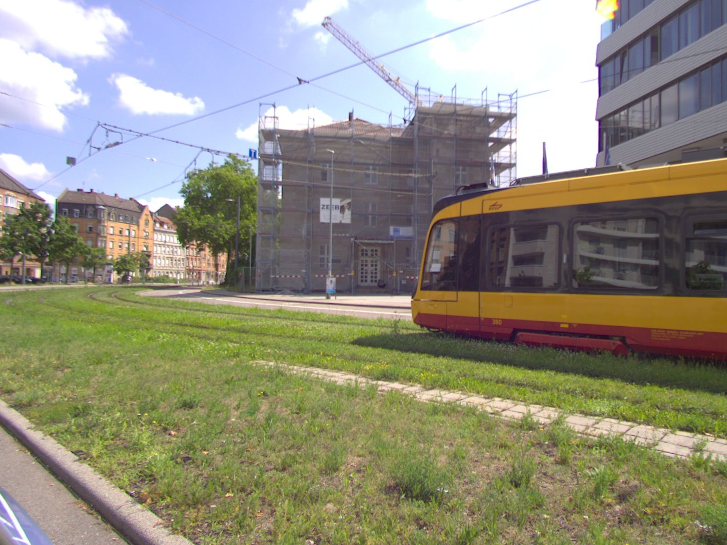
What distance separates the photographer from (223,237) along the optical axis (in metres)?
60.3

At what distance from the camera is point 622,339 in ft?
26.8

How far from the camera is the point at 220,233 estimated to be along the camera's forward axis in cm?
6072

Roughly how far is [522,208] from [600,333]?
2.72 meters

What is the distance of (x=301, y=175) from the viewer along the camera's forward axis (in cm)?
4033

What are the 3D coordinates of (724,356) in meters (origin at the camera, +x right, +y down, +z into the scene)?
(5.43, 1.23, 7.07)

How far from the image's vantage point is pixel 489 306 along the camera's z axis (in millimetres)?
9877

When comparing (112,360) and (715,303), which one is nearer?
(715,303)

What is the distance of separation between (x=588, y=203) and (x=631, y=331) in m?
2.26

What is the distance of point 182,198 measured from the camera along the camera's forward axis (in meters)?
64.6

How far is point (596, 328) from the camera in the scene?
328 inches

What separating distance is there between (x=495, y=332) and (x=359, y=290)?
3003 centimetres

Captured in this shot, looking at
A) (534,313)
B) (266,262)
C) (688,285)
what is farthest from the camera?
(266,262)

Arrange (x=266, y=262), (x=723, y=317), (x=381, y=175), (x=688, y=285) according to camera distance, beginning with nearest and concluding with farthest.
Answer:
(x=723, y=317), (x=688, y=285), (x=266, y=262), (x=381, y=175)

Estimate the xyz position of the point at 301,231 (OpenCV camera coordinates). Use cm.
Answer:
(-497, -325, 4029)

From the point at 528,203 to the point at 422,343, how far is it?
3.40 m

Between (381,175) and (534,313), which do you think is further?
(381,175)

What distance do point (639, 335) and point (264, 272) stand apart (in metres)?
36.0

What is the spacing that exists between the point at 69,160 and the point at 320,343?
50.1 ft

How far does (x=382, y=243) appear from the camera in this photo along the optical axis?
36.3 meters

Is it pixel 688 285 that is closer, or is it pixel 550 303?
pixel 688 285

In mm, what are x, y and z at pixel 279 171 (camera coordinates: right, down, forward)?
(-6463, -7638, 38666)

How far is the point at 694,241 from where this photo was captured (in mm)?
7418
